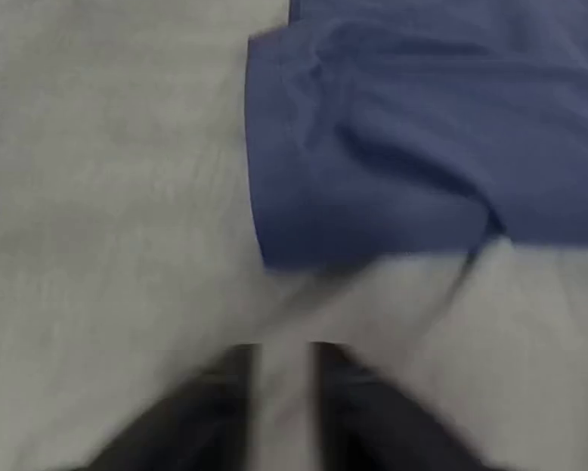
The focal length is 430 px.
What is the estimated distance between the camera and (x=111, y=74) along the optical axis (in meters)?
0.206

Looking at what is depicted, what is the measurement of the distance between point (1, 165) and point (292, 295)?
152mm

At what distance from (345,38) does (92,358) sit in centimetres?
19.5

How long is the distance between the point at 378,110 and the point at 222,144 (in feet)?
0.233

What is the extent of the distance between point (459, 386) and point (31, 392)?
0.504 feet

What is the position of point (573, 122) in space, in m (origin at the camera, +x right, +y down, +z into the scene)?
(0.139, -0.050, 0.179)

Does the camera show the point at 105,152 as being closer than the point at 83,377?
No

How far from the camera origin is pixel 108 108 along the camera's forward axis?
19.5cm

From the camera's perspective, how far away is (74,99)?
19.7 cm

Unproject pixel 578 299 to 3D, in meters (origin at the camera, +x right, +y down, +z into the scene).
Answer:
(0.119, 0.031, 0.157)

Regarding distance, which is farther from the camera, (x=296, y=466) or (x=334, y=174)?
(x=334, y=174)

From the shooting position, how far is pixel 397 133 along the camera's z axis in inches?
6.76

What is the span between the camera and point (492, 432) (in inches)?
5.32

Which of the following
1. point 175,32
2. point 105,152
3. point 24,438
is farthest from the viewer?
point 175,32

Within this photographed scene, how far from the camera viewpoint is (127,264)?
0.526 feet

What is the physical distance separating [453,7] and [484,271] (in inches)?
7.13

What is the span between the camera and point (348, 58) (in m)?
0.207

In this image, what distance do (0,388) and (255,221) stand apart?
0.394ft

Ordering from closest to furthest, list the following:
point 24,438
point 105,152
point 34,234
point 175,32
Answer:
point 24,438
point 34,234
point 105,152
point 175,32

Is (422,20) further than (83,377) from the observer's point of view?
Yes

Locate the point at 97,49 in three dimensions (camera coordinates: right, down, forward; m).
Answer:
(-0.114, -0.104, 0.215)

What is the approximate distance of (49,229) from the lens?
164 mm

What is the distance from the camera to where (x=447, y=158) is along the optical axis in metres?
0.166
